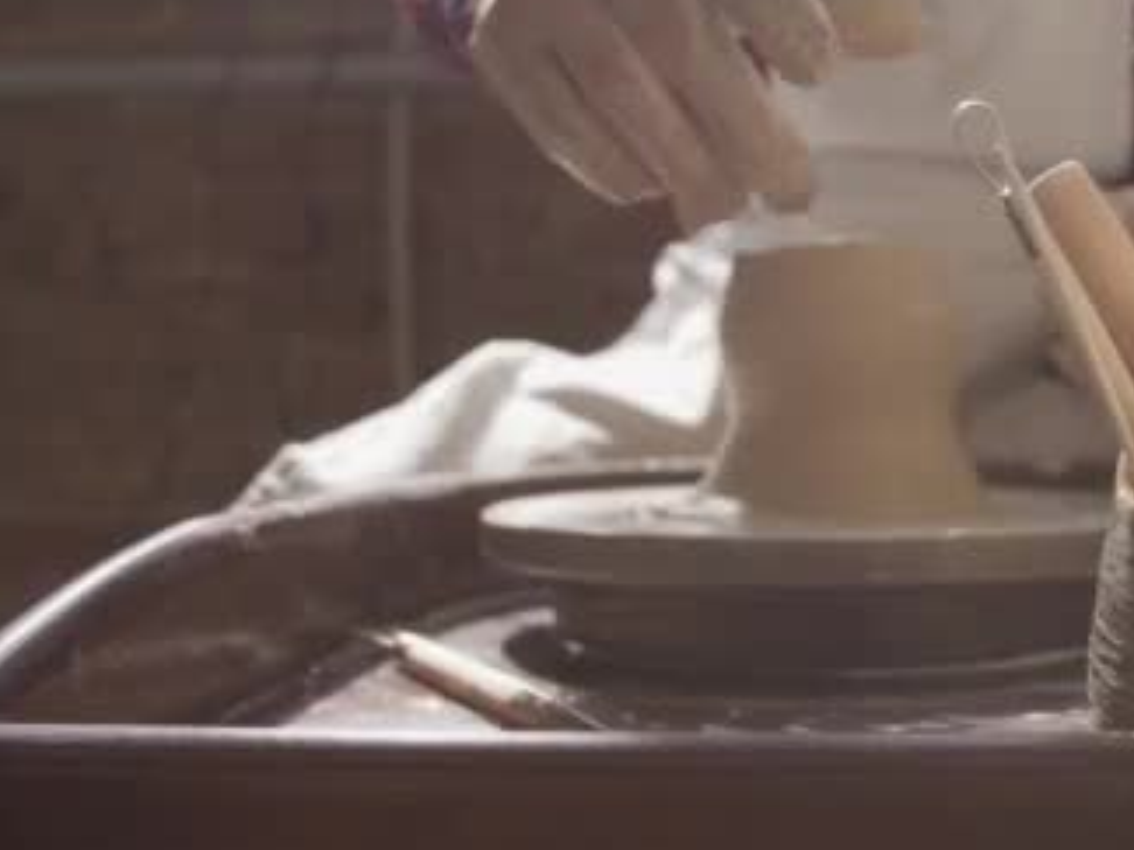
the textured clay cup at (x=845, y=390)–the point at (x=1132, y=610) distance: 31 centimetres
sensor-to-pottery wheel distance: 112 centimetres
estimated depth of the textured clay cup: 124 centimetres
the point at (x=439, y=806) camera range: 89 centimetres
sensor-to-point at (x=1128, y=348) distance: 96 centimetres
